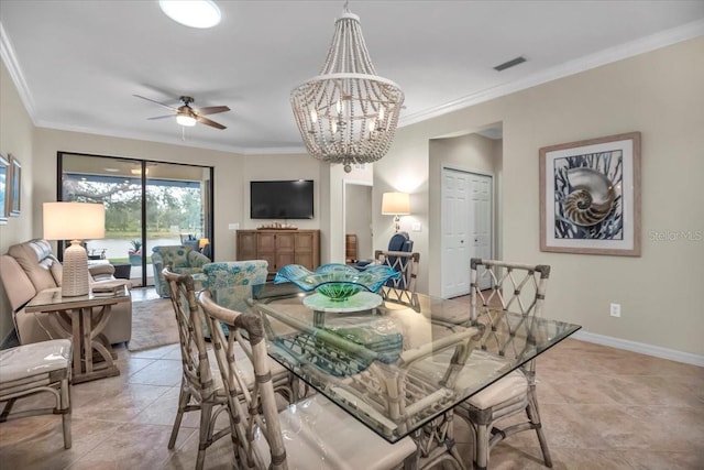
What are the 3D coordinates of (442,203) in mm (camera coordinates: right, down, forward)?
(1310, -460, 4934)

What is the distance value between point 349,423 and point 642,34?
3682mm

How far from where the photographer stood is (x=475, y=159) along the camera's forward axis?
218 inches

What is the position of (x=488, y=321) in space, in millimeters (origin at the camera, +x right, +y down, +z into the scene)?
(766, 486, 1911)

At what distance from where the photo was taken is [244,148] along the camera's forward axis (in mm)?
6824

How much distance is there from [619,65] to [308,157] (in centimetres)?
505

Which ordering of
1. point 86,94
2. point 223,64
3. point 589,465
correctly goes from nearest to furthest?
point 589,465, point 223,64, point 86,94

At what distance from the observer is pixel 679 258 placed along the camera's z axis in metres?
2.77

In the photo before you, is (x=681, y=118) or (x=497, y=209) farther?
(x=497, y=209)

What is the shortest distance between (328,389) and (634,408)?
210 centimetres

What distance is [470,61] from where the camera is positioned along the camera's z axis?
127 inches

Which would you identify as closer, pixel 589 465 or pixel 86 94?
pixel 589 465

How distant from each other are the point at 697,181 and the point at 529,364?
92.5 inches

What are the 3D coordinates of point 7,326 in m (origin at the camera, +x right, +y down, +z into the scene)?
(-3.24, 0.86, 3.21)

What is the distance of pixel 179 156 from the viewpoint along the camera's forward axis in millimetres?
6223

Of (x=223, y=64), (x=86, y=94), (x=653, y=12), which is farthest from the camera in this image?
(x=86, y=94)

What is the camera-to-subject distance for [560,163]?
3.38 m

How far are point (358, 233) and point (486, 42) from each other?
6505 mm

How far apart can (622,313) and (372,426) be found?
10.4ft

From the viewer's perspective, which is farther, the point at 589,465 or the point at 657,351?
the point at 657,351

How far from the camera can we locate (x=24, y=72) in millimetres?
3449

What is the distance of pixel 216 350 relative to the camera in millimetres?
1050

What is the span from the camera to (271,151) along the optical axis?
22.7ft
